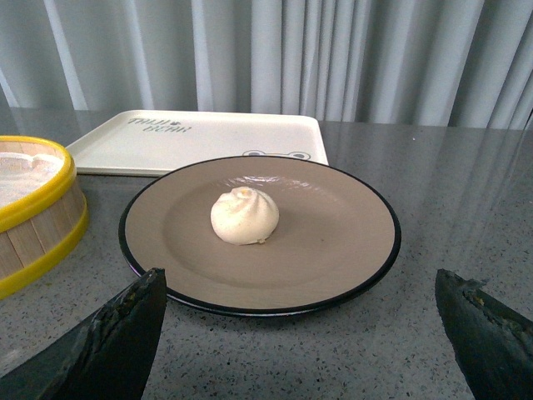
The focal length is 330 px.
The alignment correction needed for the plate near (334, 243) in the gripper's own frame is 48 mm to the right and 97 mm down.
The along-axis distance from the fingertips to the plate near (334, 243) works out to 147 mm.
